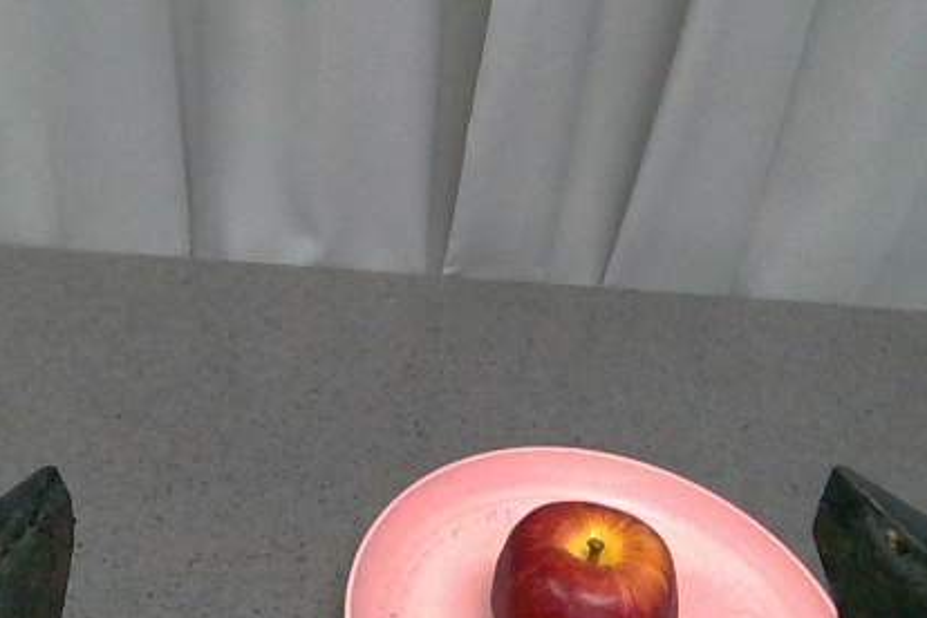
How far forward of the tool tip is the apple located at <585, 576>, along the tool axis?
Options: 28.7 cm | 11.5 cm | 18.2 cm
18.2 cm
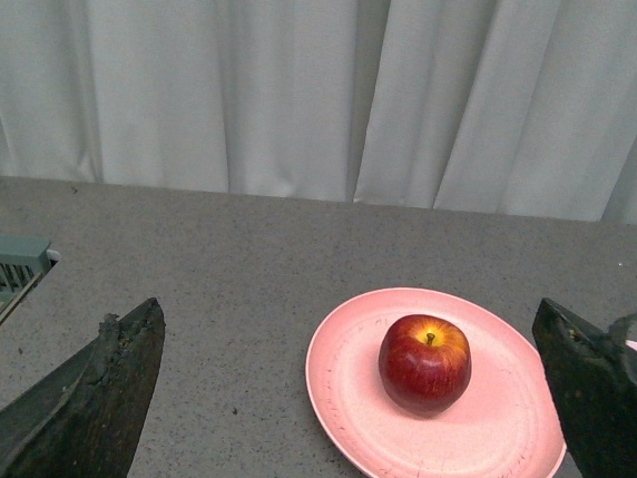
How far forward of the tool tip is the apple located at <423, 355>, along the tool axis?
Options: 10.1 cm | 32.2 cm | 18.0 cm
18.0 cm
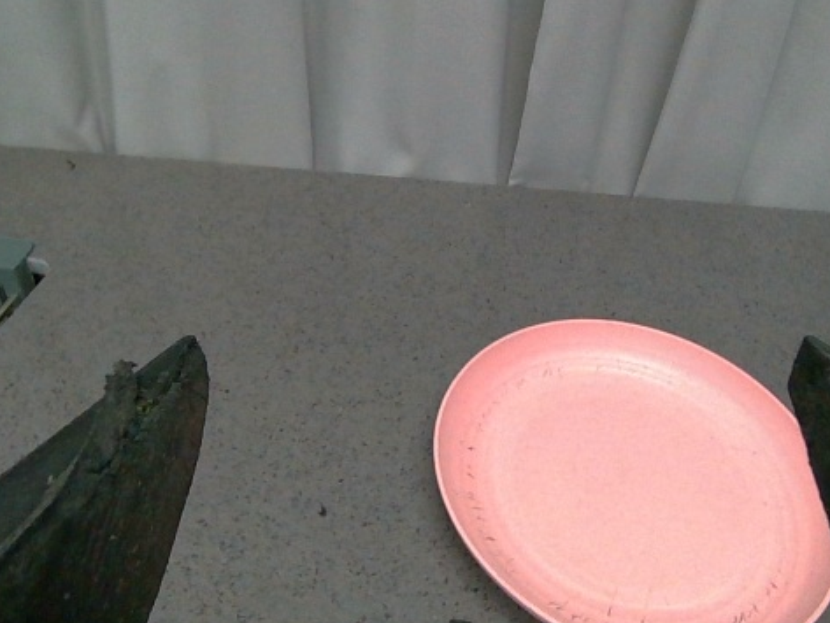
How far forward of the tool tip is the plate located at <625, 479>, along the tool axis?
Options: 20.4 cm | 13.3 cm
20.4 cm
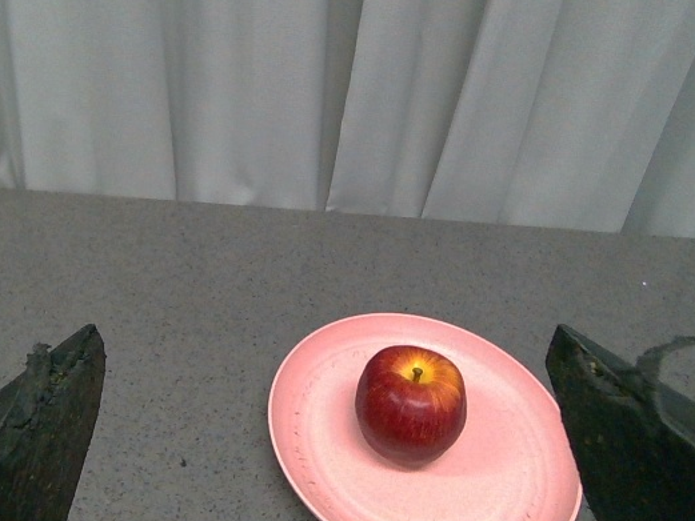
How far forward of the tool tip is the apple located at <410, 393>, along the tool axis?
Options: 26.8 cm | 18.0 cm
18.0 cm
